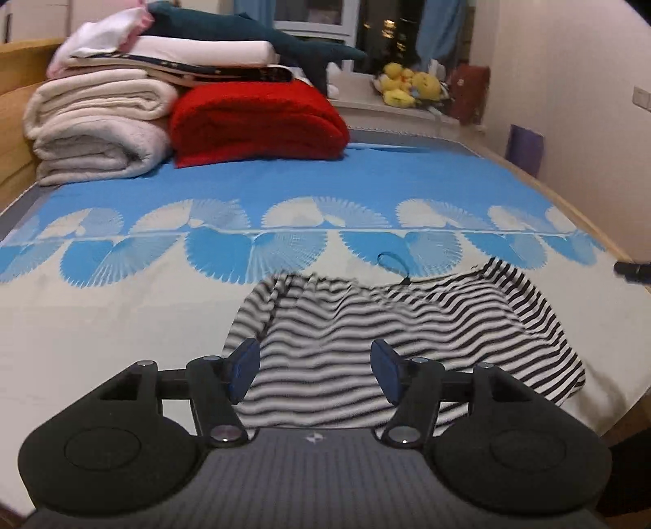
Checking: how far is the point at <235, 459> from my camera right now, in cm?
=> 5.1 cm.
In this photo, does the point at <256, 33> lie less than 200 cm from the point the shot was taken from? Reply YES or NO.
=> YES.
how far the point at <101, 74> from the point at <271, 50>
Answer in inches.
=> 22.6 in.
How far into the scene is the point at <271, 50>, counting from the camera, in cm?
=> 80.0 cm.
